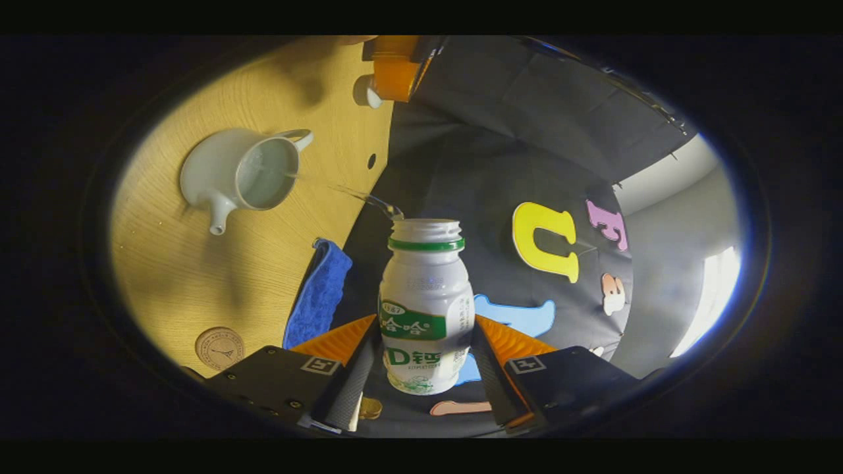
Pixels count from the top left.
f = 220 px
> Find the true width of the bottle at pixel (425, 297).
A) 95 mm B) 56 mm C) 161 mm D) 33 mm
B
